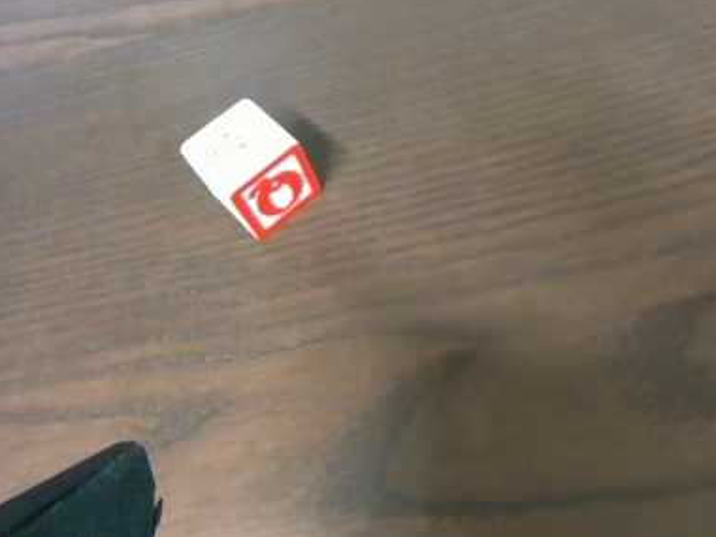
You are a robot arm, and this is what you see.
Of the point at (628,426) and the point at (72,272), the more distant from the viewpoint is the point at (72,272).
Along the camera's viewing axis, the point at (42,400) is 216 millimeters out.
The point at (76,81) has a depth from the camera of 287 millimeters.
Between the point at (65,375) and the point at (424,449), the one closer to the camera is the point at (424,449).
The range from the camera to the point at (443,146) is 227 millimeters.
